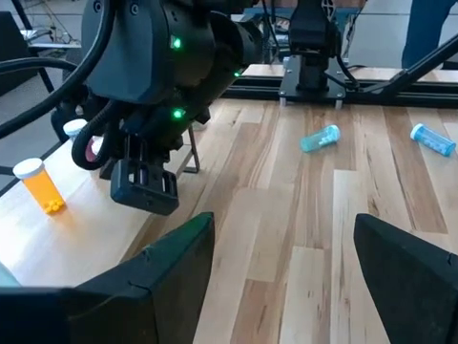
I want to know the distance between the gripper fingertips and the blue bottle located at (327,137). Use cm. Answer: Approx. 39.2 centimeters
Where's the white cap located at (30,166) relative to the claw, left or right? Answer: Left
Is the white cap located at (30,166) beyond where the jaws end up after a 8 centimeters advance along their pointing direction? Answer: Yes
